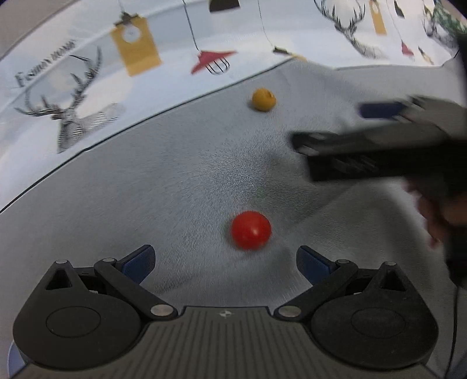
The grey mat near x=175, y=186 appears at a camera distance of 19.8 cm.
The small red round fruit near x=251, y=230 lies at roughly 15.4 cm from the camera.
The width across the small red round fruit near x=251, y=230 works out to 3.1 cm.
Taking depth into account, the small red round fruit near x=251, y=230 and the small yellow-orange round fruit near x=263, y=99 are 15.4 cm apart.
